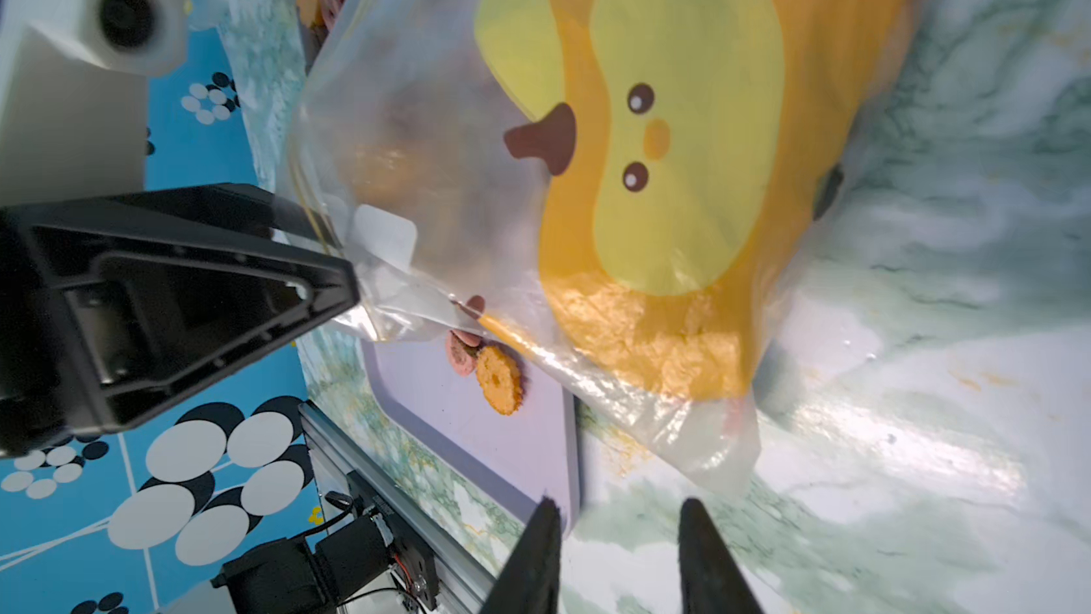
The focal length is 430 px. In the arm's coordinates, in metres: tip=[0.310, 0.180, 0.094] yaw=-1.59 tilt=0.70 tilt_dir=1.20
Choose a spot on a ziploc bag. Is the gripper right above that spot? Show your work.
Ziploc bag: at (589, 87)
Going straight down, the gripper lands at: (699, 434)
Error right in the image ≈ -0.033 m
Error up in the image ≈ 0.090 m
Image right, in the arm's axes = (cos(yaw), sin(yaw)) = (cos(-1.59), sin(-1.59)) = (-0.019, -1.000)
Image up, in the arm's axes = (-sin(yaw), cos(yaw)) = (1.000, -0.019)
Move = error right * image right + error up * image up = -0.033 * (-0.019, -1.000) + 0.090 * (1.000, -0.019) = (0.091, 0.031) m
New position = tip + move = (0.310, 0.180) + (0.091, 0.031) = (0.401, 0.211) m
Distance to move = sqrt(0.091^2 + 0.031^2) = 0.096 m
Lined up (within 0.02 m)? 0.096 >= 0.02, so no
